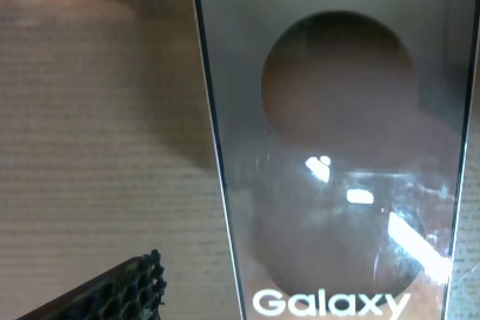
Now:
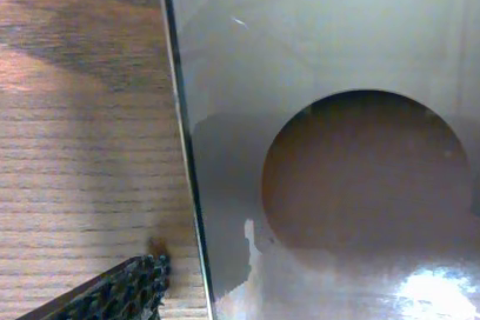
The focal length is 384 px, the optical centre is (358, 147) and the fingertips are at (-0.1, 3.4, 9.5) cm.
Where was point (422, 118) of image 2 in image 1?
[380, 35]
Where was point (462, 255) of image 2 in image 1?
[414, 146]
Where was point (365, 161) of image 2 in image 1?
[338, 69]
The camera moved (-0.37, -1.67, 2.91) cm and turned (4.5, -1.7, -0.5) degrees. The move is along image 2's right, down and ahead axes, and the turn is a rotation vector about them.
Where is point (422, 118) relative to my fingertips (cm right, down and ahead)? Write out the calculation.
Match in image 1: (380, 35)
Lens distortion: small
With the camera's turn undone = (380, 35) rotated by (-4.5, 1.7, 0.5) degrees = (392, 67)
Disparity in y = 67 − 118 = -51 px
Pixels from centre = 67 − 147 = -80 px
Depth = (focal length × move down − pixels from centre × move ahead) ÷ disparity = (384 × (-1.67) − (-80) × 2.91) ÷ (-51) = (-641.28 − (-232.8)) ÷ (-51) = -408.48 ÷ (-51) = 8.0 cm
Right of the camera = (x − centre x) × depth ÷ focal length = (422 − 358) × 8.0 ÷ 384 = 1.3 cm
Down from the camera = (y − centre y) × depth ÷ focal length = (118 − 147) × 8.0 ÷ 384 = -0.6 cm
From the fingertips = (right, down, depth) − fingertips = (1.3, -0.6, 8.0) − (-0.1, 3.4, 9.5) = (1.4, -4.0, -1.5) cm
If I closed now, would that point be between the fingertips? no
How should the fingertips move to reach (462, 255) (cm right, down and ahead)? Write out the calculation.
Match in image 1: (414, 146)
Lens distortion: small
With the camera's turn undone = (414, 146) rotated by (-4.5, 1.7, 0.5) degrees = (426, 177)
Disparity in y = 177 − 255 = -78 px
Pixels from centre = 177 − 147 = 30 px
Depth = (focal length × move down − pixels from centre × move ahead) ÷ disparity = (384 × (-1.67) − 30 × 2.91) ÷ (-78) = (-641.28 − 87.3) ÷ (-78) = -728.58 ÷ (-78) = 9.3 cm
Right of the camera = (x − centre x) × depth ÷ focal length = (462 − 358) × 9.3 ÷ 384 = 2.5 cm
Down from the camera = (y − centre y) × depth ÷ focal length = (255 − 147) × 9.3 ÷ 384 = 2.6 cm
From the fingertips = (right, down, depth) − fingertips = (2.5, 2.6, 9.3) − (-0.1, 3.4, 9.5) = (2.6, -0.8, -0.2) cm
If I closed now, would that point be between the fingertips? maybe
